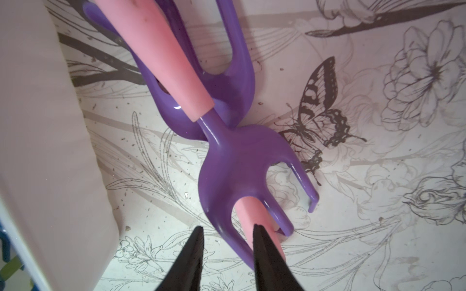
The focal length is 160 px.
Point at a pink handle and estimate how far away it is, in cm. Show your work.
Pixel: (136, 18)
Edges: (143, 62), (175, 37)
Apparent span = √((175 - 143)² + (62 - 37)²) = 41 px
Physical span ≈ 2.0 cm
Depth = focal length · physical span / apparent span = 160 · 2.0 / 41 = 7.8 cm
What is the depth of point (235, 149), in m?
0.096
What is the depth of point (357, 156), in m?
0.127
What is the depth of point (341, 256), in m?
0.157
